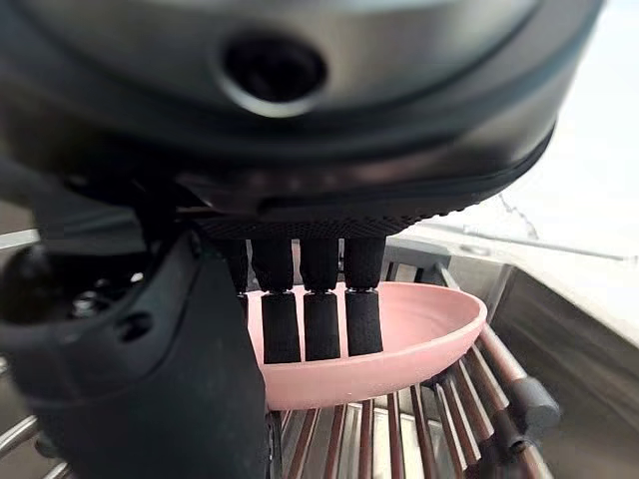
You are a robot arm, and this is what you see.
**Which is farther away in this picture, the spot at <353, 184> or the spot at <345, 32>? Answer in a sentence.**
Between the spot at <353, 184> and the spot at <345, 32>, the one lying at greater depth is the spot at <353, 184>.

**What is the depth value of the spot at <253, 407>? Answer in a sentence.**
The distance between the lens and the spot at <253, 407> is 71 millimeters.

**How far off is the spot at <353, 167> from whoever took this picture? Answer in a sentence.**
The estimated depth of the spot at <353, 167> from the camera is 60 millimeters.

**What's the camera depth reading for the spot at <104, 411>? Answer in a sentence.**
From the viewpoint of this photo, the spot at <104, 411> is 49 millimeters away.

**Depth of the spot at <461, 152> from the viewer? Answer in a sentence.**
The spot at <461, 152> has a depth from the camera of 61 millimeters.

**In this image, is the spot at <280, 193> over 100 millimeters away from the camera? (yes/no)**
no

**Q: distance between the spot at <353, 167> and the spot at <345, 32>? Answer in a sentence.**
The direct distance between the spot at <353, 167> and the spot at <345, 32> works out to 23 millimeters.

